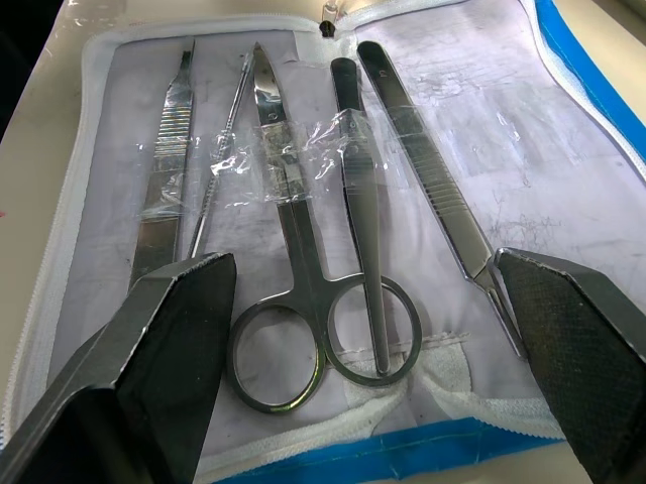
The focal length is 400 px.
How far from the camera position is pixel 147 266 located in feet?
0.348

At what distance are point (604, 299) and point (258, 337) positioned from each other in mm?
71

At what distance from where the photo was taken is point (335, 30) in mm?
165

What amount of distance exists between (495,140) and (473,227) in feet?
0.118

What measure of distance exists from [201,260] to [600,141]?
0.125m

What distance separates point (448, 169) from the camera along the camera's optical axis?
0.398 feet

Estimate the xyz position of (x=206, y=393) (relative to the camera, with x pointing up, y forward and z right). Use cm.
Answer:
(-3.2, 8.0, -2.4)

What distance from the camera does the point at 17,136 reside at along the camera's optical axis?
0.144 m

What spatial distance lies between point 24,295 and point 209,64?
103 mm

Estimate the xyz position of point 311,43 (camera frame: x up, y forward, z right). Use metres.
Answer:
(0.078, 0.158, -0.005)

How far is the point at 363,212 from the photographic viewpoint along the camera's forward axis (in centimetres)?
11.4

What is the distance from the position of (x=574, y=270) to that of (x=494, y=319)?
0.027 metres

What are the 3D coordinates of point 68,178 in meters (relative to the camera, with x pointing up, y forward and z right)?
(0.019, 0.126, -0.083)

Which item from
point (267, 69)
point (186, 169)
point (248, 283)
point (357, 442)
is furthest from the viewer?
point (267, 69)

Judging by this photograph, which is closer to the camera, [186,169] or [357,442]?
[357,442]

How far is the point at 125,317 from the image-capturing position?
0.061 metres

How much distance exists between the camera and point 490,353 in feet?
0.300

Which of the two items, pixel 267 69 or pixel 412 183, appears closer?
pixel 412 183

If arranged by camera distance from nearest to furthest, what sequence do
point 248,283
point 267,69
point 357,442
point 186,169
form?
1. point 357,442
2. point 248,283
3. point 186,169
4. point 267,69

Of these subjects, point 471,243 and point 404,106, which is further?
point 404,106

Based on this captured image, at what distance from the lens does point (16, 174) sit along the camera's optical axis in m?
0.133

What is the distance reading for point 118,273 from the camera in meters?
0.107

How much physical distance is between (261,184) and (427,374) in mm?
71
